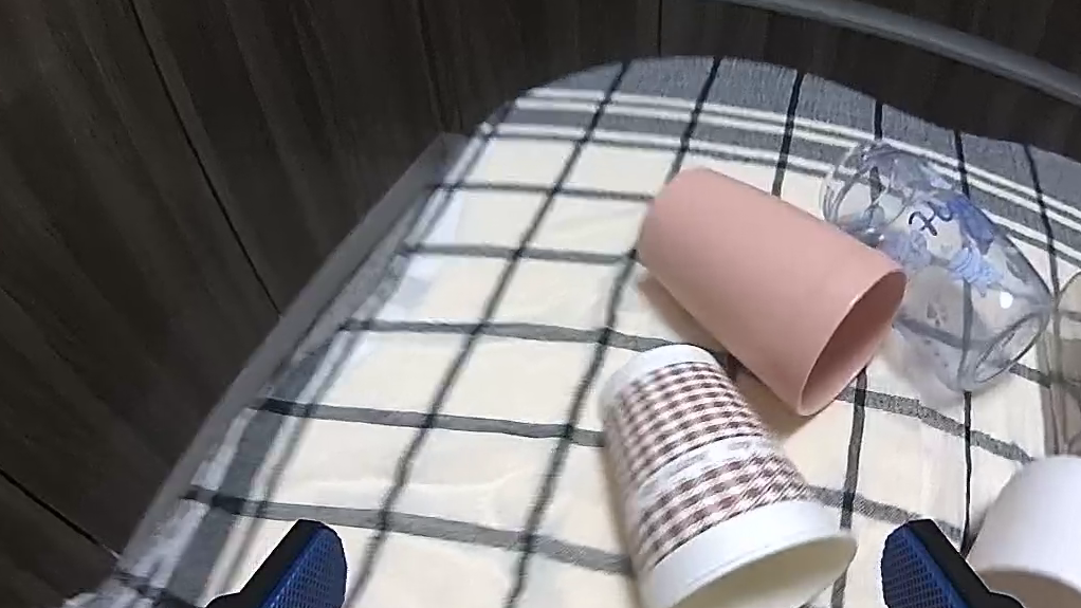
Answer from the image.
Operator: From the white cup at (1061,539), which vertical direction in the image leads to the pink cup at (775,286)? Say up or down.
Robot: up
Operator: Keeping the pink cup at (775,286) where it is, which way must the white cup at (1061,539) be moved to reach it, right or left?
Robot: left
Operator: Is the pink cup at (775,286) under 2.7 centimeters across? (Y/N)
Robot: N
